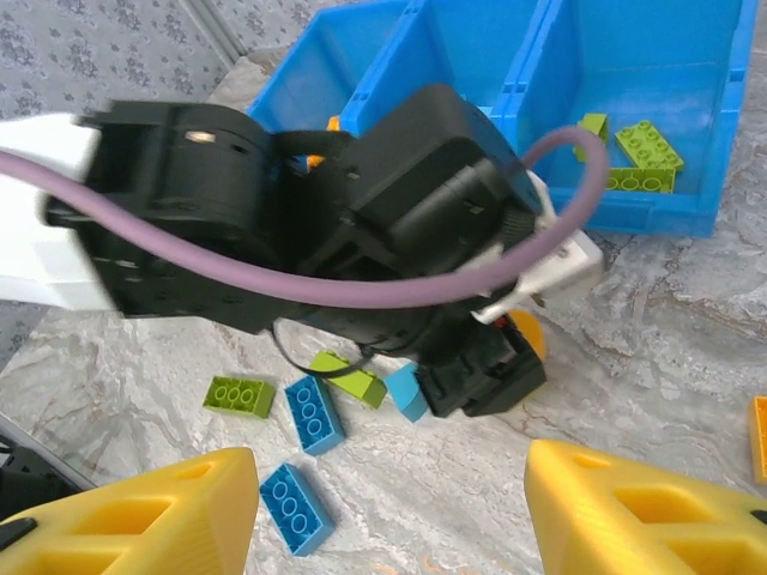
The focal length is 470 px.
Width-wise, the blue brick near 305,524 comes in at 3.7 cm.
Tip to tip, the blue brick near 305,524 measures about 6.7 cm.
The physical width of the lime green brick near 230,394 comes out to 3.2 cm.
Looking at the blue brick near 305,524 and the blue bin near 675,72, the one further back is the blue bin.
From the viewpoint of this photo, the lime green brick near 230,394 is 44.4 cm away.
